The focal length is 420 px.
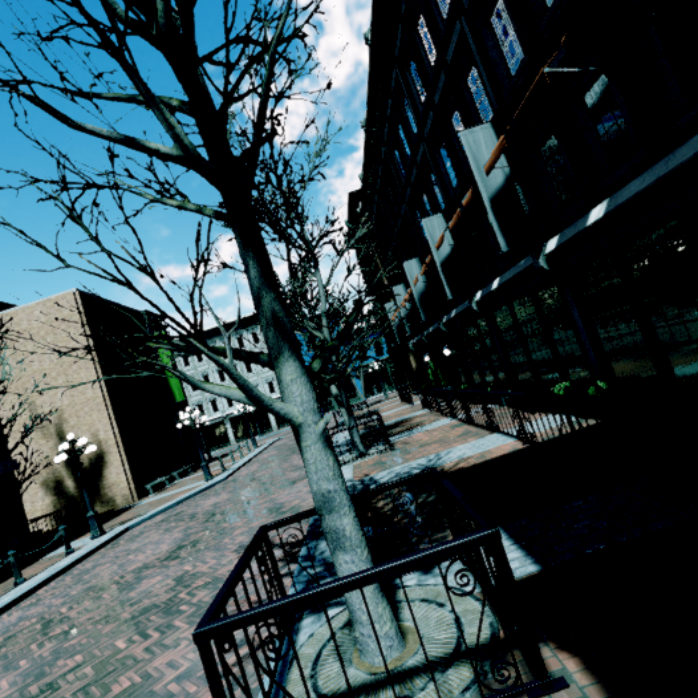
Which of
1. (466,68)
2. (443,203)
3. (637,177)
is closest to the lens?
(637,177)

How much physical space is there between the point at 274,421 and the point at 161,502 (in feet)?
97.5

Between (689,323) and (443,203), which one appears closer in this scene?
(689,323)

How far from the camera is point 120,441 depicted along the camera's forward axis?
22280mm

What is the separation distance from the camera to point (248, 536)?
29.1 feet

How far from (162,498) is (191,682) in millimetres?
17295

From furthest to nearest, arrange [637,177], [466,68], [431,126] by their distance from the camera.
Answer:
[431,126], [466,68], [637,177]

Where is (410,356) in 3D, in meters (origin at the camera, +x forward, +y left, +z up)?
(29.36, -4.23, -0.55)

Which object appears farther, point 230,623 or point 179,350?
point 179,350

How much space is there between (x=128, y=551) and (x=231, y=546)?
4.69 m

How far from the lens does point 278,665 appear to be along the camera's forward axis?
3700 millimetres

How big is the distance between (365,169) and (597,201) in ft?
59.3

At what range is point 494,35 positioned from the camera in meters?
9.03

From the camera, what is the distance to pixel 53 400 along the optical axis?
2225 centimetres

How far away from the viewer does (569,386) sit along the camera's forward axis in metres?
10.0

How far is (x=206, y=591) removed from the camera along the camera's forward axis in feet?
21.6

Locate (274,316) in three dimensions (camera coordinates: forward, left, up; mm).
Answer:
(3815, 679, 286)

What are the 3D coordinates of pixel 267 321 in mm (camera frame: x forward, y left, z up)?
(3831, 742, 240)

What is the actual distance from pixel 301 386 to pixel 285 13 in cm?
300

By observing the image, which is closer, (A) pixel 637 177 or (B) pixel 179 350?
(B) pixel 179 350

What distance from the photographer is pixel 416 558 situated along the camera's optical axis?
105 inches

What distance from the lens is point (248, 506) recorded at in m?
12.0

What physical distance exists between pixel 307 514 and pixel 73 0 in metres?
4.71
